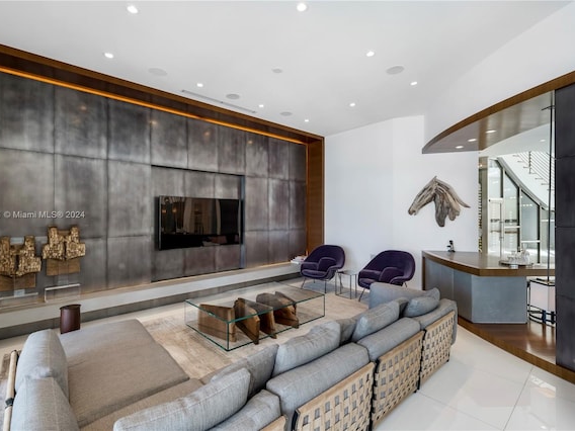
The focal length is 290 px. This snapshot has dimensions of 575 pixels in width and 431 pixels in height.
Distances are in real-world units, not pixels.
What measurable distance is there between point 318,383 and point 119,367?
147 cm

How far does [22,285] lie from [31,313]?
0.40 m

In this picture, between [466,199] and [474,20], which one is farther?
[466,199]

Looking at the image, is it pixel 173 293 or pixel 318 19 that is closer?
pixel 318 19

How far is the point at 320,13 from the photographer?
9.21 feet

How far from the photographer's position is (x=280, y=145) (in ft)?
22.9

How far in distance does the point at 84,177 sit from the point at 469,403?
523 cm

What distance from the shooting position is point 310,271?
19.6ft

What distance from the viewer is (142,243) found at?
478cm

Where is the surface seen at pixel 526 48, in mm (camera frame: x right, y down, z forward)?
(2501, -1754, 3150)

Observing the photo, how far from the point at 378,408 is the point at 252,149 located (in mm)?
5324

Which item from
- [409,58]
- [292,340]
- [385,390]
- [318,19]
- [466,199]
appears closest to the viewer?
[292,340]

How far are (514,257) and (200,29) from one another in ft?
15.5

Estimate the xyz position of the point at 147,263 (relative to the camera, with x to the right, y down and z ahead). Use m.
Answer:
(-2.34, 0.80, 4.82)

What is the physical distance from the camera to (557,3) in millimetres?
2730

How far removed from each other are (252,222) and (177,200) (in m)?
1.73

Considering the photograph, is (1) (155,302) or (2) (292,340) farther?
(1) (155,302)

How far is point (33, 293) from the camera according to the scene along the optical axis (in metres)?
3.78

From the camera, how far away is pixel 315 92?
465 cm

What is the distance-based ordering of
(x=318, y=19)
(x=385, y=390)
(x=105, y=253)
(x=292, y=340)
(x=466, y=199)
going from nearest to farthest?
1. (x=292, y=340)
2. (x=385, y=390)
3. (x=318, y=19)
4. (x=105, y=253)
5. (x=466, y=199)

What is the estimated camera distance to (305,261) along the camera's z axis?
6.65 metres

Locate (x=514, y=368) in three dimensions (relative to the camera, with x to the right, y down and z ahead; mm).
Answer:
(2301, 1556, 3051)

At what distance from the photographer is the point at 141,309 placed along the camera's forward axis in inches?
183
